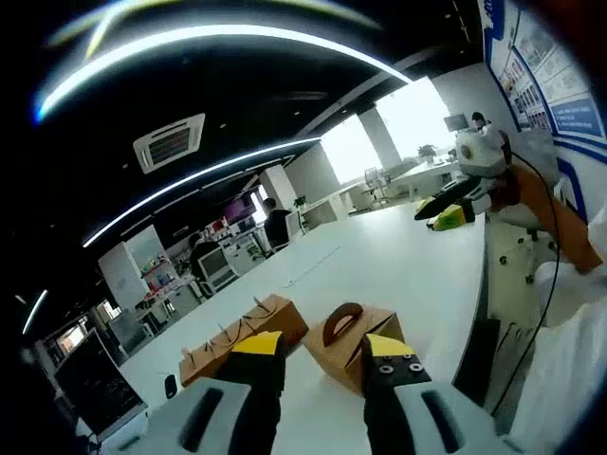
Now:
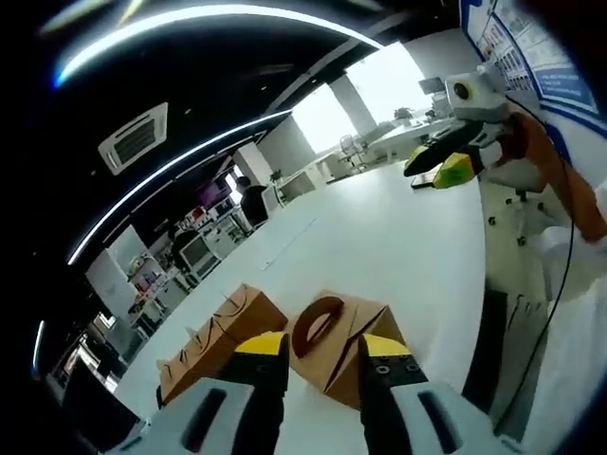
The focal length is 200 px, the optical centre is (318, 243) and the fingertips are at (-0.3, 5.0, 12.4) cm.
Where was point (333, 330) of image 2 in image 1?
[353, 328]
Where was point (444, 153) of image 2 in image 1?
[446, 203]
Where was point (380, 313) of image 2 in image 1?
[388, 318]
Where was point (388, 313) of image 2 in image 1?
[395, 319]
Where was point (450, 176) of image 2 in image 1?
[446, 222]
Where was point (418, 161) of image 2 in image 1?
[427, 208]
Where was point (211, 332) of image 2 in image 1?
[241, 329]
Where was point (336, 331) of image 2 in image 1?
[355, 329]
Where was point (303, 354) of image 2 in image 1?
[330, 343]
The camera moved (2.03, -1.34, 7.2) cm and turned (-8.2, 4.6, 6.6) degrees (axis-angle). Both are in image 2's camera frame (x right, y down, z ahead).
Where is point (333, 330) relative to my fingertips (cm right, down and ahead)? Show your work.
Same point in image 1: (353, 328)
Lens distortion: small
Without the rotation = (353, 328) rotated by (8.2, -4.6, -6.6) degrees = (343, 292)
Shift in y = 292 − 330 = -38 px
Pixels from centre = 292 − 243 = 49 px
Depth = (focal length × move down − pixels from centre × move ahead) / shift = (200 × (-1.34) − 49 × 7.2) / (-38) = (-268 − 352.8) / (-38) = -620.8 / (-38) = 16.3 cm
Right of the camera ≈ 1.3 cm
Down from the camera ≈ 7.6 cm
Offset = (right, down, depth) − fingertips = (1.3, 7.6, 16.3) − (-0.3, 5.0, 12.4) = (1.6, 2.6, 3.9) cm
Between the fingers? no
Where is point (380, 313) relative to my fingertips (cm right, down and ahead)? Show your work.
Same point in image 1: (388, 318)
Lens distortion: too large to triangulate
Depth by eye ≈ 16.5 cm
Right of the camera ≈ 5.6 cm
Down from the camera ≈ 6.3 cm
Offset = (right, down, depth) − fingertips = (5.6, 6.3, 16.5) − (-0.3, 5.0, 12.4) = (5.9, 1.3, 4.1) cm
Between the fingers? no
